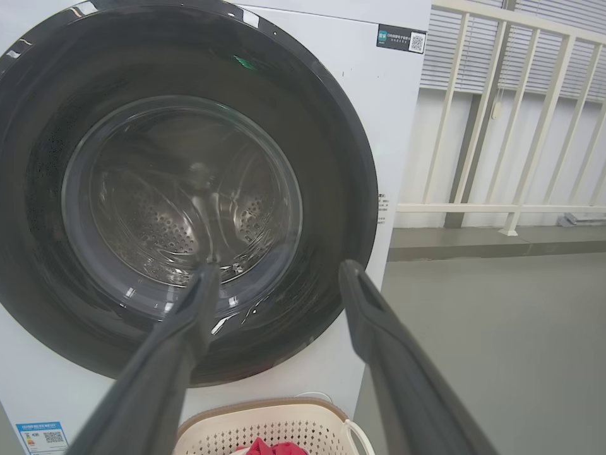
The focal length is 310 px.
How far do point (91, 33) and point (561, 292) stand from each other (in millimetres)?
1618

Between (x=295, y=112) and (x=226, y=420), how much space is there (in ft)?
1.573

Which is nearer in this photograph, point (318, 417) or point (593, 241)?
point (318, 417)

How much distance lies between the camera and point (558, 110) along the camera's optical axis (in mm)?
1522

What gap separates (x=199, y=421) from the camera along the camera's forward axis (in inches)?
18.59

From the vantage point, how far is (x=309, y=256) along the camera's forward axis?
0.424 meters

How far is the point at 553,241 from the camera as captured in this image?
5.309ft

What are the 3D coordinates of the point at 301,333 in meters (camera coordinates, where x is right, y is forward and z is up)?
(-0.002, 0.443, -0.151)

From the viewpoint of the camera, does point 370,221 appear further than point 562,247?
No

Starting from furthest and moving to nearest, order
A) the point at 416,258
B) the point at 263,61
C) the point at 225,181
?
the point at 416,258, the point at 225,181, the point at 263,61

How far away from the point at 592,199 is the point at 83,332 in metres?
2.382

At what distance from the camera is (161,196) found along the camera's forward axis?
0.407m

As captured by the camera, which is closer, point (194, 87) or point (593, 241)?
point (194, 87)

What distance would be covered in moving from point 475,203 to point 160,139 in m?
1.715

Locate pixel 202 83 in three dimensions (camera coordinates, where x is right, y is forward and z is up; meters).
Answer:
(-0.106, 0.317, 0.154)

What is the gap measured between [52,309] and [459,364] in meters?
0.911

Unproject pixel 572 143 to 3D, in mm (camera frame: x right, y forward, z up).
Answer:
(1378, 1615, 429)

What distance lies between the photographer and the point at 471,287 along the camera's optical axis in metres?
1.245

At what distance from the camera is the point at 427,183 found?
1.512 m

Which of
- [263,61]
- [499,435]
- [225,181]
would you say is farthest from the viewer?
[499,435]

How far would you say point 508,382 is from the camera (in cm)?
80.0

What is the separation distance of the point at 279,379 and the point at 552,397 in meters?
0.698

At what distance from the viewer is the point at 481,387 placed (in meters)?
0.774
